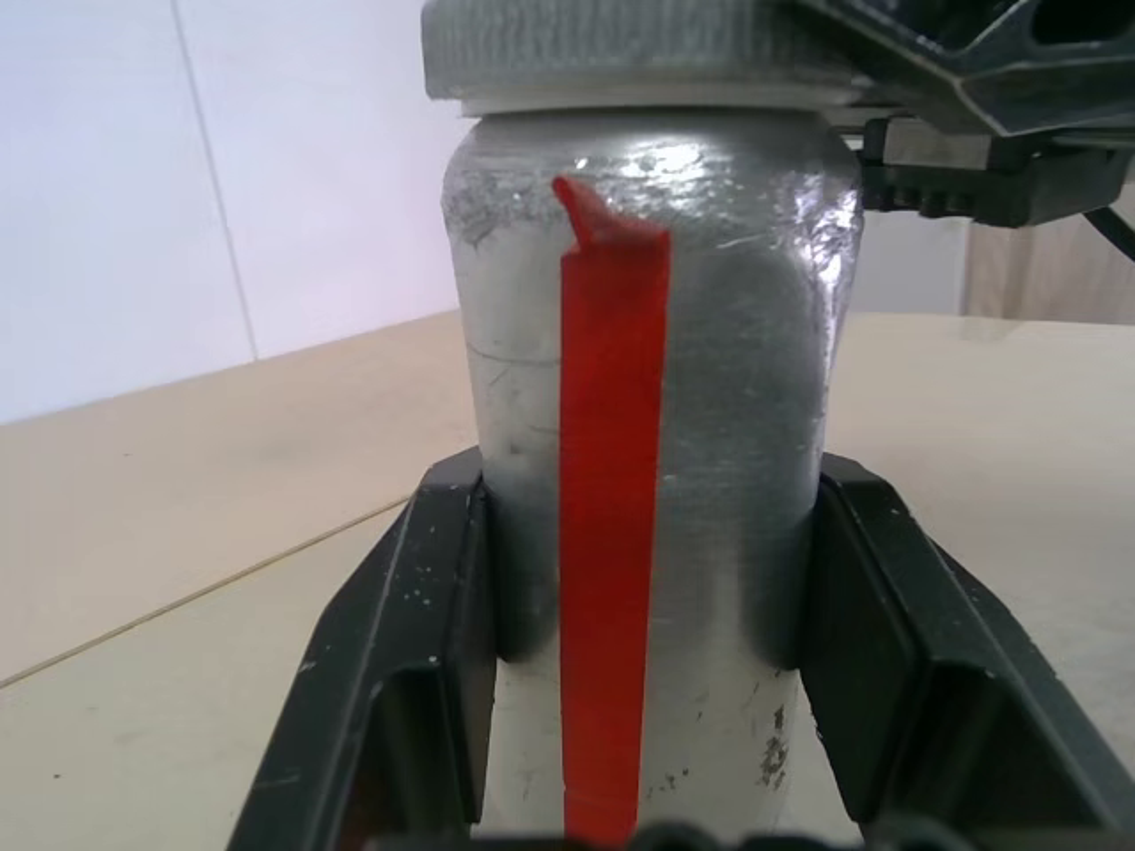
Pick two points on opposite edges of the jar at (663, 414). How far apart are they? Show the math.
Actual size ≈ 3.6 cm
Edge pixels: (478, 426), (825, 405)
Size in pixels = √((825 − 478)² + (426 − 405)²) = 348 px
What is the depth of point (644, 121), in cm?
6.1
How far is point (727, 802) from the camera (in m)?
0.09
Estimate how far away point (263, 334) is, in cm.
64.4
